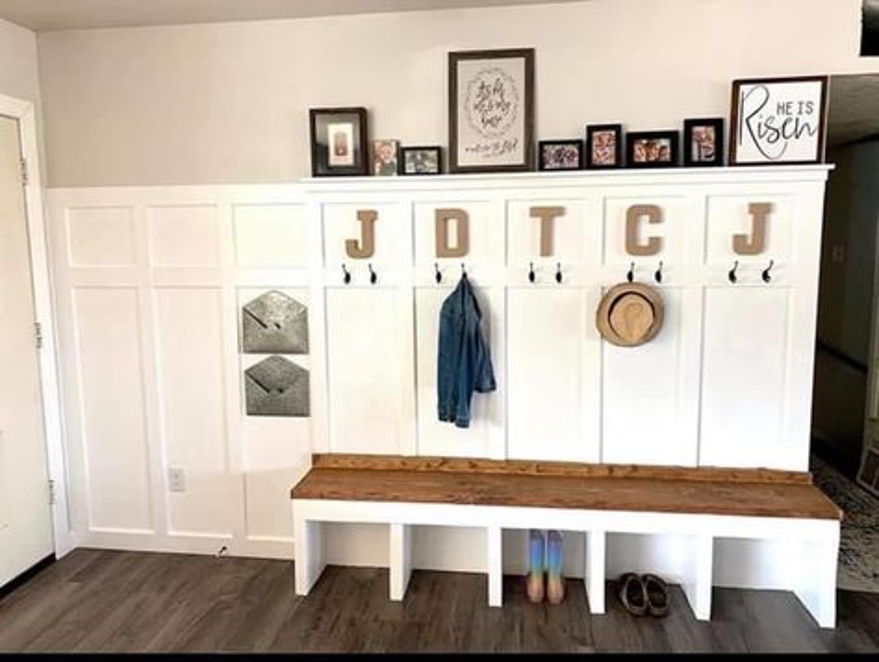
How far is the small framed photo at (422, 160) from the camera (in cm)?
278.5
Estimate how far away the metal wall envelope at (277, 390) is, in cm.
301.2
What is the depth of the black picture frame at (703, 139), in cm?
262.7
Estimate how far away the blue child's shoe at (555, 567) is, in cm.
271.5
